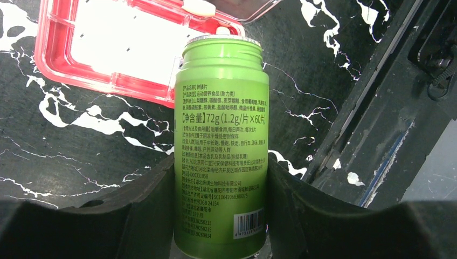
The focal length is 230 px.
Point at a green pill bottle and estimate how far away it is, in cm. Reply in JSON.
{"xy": [222, 81], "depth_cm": 9.9}
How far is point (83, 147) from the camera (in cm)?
16.0
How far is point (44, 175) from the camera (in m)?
0.157
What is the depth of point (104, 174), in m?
0.169
